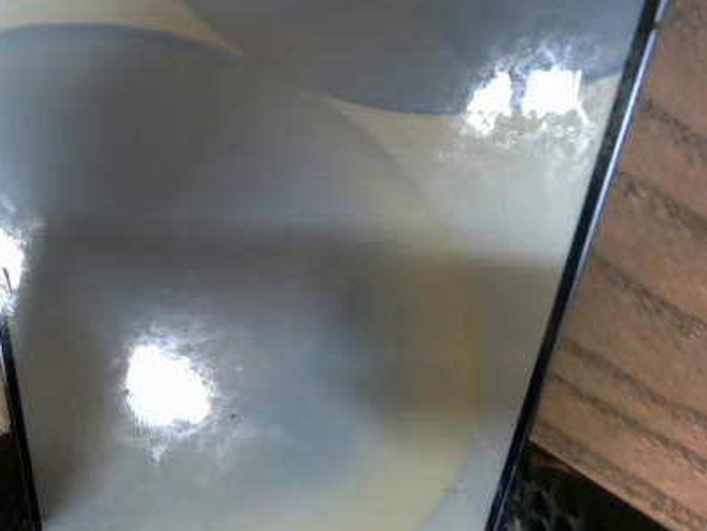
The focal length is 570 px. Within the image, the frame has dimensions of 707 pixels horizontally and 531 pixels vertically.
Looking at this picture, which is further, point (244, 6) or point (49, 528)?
point (49, 528)

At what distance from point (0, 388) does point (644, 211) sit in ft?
0.33

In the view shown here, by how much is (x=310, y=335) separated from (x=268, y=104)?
3.4 cm

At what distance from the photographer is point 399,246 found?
0.08 metres

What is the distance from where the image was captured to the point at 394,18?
68mm

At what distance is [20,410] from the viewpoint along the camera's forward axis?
84 millimetres

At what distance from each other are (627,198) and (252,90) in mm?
53

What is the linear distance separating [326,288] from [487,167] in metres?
0.03

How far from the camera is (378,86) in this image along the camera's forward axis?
71mm

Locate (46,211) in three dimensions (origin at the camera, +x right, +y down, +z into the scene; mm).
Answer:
(-42, -7, 72)

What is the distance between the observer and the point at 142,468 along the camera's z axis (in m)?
0.09

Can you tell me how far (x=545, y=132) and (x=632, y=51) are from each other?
13 mm

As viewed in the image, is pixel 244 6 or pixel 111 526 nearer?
pixel 244 6

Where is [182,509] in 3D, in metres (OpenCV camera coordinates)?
(-0.029, 0.042, 0.095)

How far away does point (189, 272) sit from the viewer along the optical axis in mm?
78

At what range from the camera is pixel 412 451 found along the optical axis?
95 millimetres

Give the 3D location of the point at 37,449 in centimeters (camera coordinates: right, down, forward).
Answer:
(-5.2, 3.0, 8.7)

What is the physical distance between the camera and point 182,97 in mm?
68

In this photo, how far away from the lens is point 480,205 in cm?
7.9
